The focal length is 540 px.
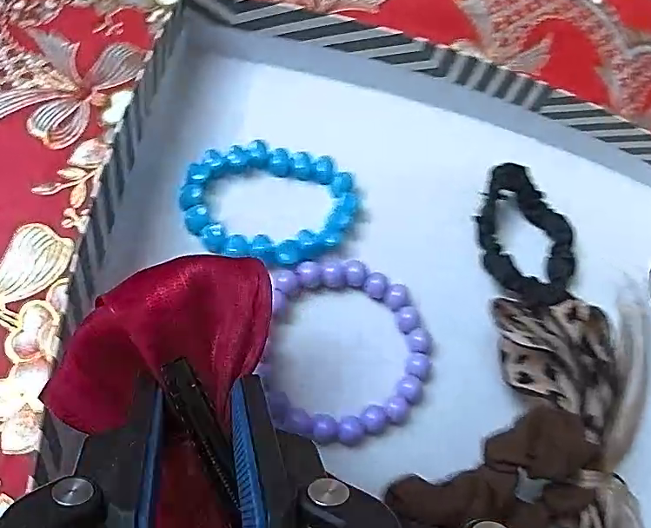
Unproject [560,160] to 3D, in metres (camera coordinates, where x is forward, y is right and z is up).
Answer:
(0.270, 0.131, 0.055)

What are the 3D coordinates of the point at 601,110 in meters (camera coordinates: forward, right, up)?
(0.248, 0.150, 0.077)

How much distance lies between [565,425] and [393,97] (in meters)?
0.17

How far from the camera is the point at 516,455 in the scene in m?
0.15

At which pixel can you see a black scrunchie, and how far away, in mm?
(524,236), 239 mm

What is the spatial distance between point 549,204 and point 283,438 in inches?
8.15

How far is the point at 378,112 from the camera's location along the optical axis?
0.24 metres

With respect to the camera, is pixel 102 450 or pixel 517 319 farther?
pixel 517 319

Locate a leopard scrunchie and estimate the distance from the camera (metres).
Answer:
[563,358], 0.166 metres

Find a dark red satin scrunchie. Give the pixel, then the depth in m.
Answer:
[185,319], 0.118 m

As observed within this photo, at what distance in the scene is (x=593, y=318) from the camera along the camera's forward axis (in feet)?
0.50

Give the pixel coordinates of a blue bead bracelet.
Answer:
[268,214]

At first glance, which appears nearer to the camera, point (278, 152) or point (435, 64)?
point (278, 152)

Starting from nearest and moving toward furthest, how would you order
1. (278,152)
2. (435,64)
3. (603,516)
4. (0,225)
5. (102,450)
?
(102,450), (603,516), (0,225), (278,152), (435,64)

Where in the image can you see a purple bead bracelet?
(355, 353)

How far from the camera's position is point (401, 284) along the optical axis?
20.7 cm

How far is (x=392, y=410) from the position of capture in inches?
7.07

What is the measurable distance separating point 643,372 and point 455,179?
12.3 centimetres

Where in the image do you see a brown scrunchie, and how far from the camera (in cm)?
[489, 479], 15.0 cm

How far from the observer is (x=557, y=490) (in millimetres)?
161

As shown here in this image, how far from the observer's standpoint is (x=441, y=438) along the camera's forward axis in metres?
0.19

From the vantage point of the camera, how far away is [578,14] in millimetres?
306

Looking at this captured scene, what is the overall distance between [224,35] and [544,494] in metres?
0.23
